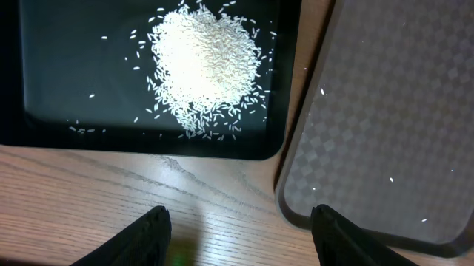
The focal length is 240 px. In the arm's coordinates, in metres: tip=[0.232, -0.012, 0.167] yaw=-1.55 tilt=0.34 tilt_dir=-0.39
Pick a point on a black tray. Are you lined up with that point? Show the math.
Black tray: pixel (63, 65)
Where the gripper would land: (215, 140)
Error right in the image: about -0.150 m
Error up in the image: about 0.078 m
Image right, in the arm's axes = (cos(yaw), sin(yaw)) = (cos(-1.55), sin(-1.55)) = (0.021, -1.000)
Image up, in the arm's axes = (-sin(yaw), cos(yaw)) = (1.000, 0.021)
Move = error right * image right + error up * image up = -0.150 * (0.021, -1.000) + 0.078 * (1.000, 0.021) = (0.075, 0.152) m
Target = tip + move = (0.232, -0.012) + (0.075, 0.152) = (0.307, 0.140) m
Distance to move = sqrt(0.075^2 + 0.152^2) = 0.169 m
Lined up (within 0.02 m)? 0.169 >= 0.02, so no
